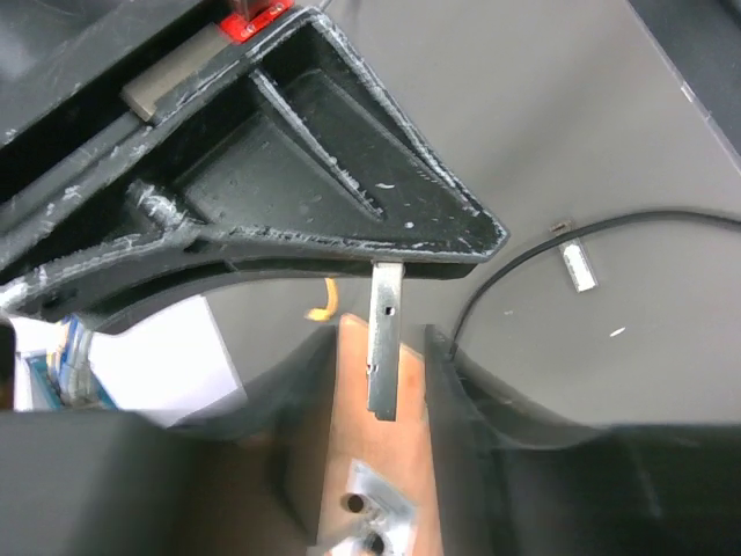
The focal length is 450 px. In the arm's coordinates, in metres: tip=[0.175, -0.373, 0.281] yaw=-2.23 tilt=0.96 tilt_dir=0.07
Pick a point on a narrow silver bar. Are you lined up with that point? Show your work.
Narrow silver bar: at (384, 330)
Spot straight below the gripper: (627, 249)
Offset right in the image ≈ 0.018 m, ignoring height (the point only appears left of the landing spot because of the viewpoint)
Offset up in the image ≈ 0.010 m, ignoring height (the point only appears below the landing spot because of the viewpoint)
Image right, in the arm's axes = (cos(yaw), sin(yaw)) = (cos(-2.23), sin(-2.23)) = (-0.612, -0.790)
Image up, in the arm's axes = (-sin(yaw), cos(yaw)) = (0.790, -0.612)
Move = offset right · image right + offset up · image up = 0.018 · (-0.612, -0.790) + 0.010 · (0.790, -0.612) = (-0.003, -0.020) m
Target = tip + move = (0.175, -0.373) + (-0.003, -0.020) = (0.172, -0.393) m
Distance to move = √((-0.003)² + (-0.020)²) = 0.02022 m
Lined up (within 0.02 m)? 0.02022 ≥ 0.02, so no
